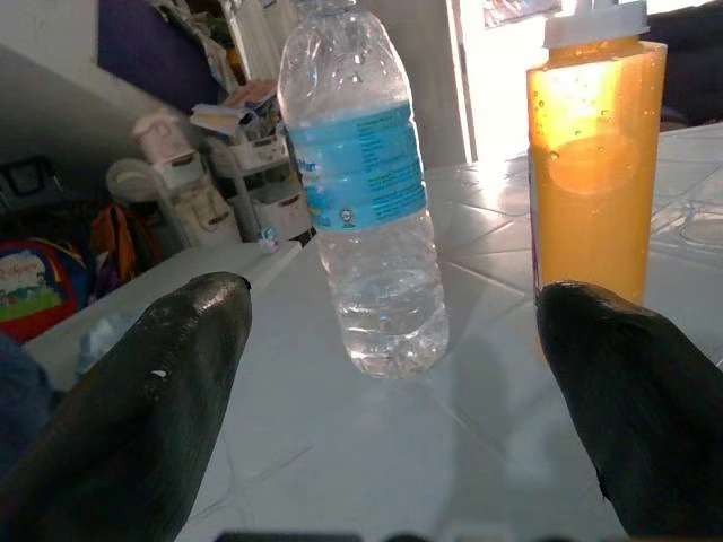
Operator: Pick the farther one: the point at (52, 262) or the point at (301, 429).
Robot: The point at (52, 262).
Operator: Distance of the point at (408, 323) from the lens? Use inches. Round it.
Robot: 10 inches.
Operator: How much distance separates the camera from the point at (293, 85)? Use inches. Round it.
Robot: 8 inches.
